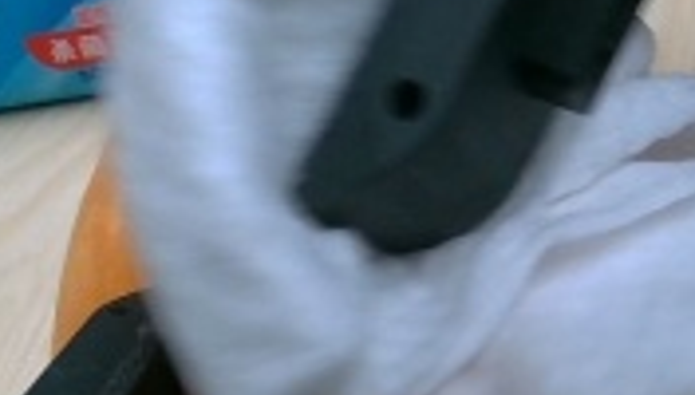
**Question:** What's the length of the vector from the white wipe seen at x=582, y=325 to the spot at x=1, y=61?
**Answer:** 26 cm.

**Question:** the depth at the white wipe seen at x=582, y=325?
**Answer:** 7 cm.

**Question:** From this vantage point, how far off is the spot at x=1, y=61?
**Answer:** 29 cm.

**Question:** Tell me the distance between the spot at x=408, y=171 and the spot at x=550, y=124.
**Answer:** 2 cm.

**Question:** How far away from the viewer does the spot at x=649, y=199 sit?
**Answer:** 8 cm.

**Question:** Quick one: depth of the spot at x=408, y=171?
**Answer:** 6 cm.

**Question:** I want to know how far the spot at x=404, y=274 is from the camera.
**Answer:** 7 cm.

